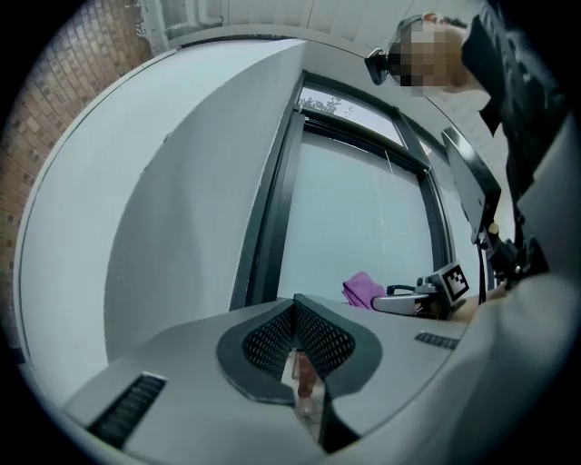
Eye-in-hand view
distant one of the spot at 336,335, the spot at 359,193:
the spot at 359,193
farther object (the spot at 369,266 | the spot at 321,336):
the spot at 369,266
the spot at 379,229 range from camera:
47.7 centimetres
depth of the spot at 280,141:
39.9 centimetres
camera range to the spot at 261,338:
6.6 centimetres
